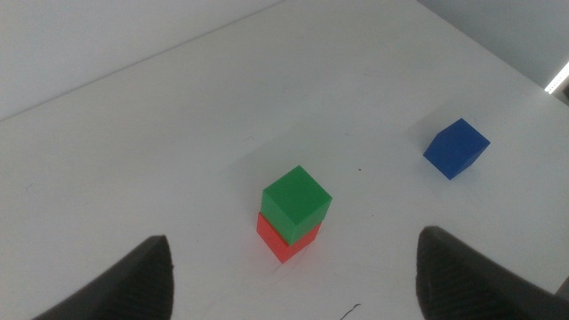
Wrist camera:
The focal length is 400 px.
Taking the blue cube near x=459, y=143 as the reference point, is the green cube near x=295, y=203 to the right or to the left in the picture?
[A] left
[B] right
A

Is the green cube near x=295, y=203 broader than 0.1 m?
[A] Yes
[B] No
B

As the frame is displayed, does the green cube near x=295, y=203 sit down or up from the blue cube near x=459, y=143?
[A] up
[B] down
B

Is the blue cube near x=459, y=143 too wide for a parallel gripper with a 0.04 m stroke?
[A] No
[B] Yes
B

